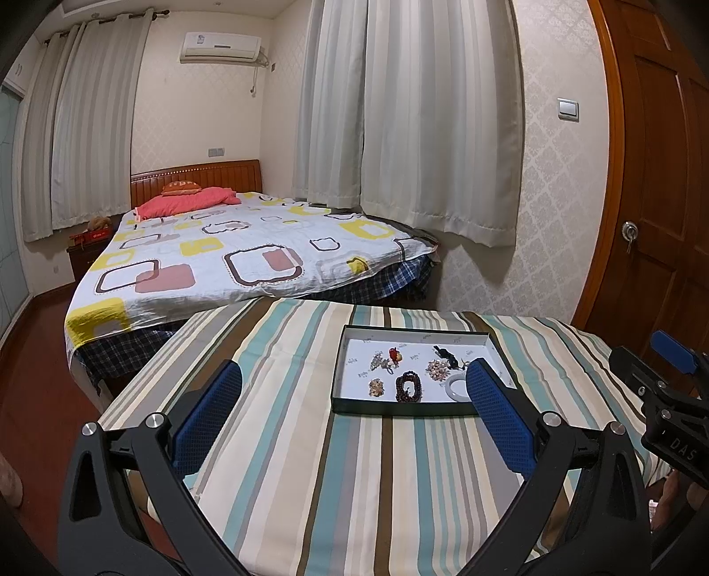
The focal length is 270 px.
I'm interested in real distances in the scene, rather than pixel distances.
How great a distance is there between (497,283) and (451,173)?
51.6 cm

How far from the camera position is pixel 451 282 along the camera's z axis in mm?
1271

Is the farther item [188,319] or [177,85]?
[177,85]

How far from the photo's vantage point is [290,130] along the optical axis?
209.7cm

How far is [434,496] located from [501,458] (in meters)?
0.12

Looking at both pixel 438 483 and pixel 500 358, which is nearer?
pixel 438 483

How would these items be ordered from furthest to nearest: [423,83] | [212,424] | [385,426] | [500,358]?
1. [423,83]
2. [500,358]
3. [385,426]
4. [212,424]

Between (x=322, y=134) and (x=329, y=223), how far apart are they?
658 mm

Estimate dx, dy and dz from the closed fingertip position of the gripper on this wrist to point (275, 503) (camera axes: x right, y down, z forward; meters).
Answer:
(-0.096, 0.230, 0.115)

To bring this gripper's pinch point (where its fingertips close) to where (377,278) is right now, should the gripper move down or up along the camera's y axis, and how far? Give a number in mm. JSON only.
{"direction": "up", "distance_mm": 68}

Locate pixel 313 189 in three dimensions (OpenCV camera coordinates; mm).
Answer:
(-274, -631, 1706)

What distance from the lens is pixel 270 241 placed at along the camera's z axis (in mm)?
1048

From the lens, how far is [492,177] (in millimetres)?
872

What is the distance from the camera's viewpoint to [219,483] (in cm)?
25.2

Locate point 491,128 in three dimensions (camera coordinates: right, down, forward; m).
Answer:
(0.507, -0.583, 0.798)

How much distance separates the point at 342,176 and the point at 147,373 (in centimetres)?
138.0

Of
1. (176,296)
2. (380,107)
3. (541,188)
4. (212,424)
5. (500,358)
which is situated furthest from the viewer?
(380,107)

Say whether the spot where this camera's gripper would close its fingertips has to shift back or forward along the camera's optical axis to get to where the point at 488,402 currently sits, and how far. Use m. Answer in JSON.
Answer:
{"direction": "back", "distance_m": 0.043}

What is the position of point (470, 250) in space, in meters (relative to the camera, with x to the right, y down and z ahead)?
(0.517, -0.161, 1.143)

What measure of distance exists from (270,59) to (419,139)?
2.38 meters

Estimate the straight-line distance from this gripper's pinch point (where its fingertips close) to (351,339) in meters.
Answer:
0.46

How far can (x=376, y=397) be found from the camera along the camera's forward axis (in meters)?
0.43

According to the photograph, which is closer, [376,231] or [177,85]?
[376,231]

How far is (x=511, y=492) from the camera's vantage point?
0.25 meters

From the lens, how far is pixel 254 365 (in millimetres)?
481

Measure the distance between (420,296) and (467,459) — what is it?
1101 millimetres

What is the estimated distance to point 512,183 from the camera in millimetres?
872
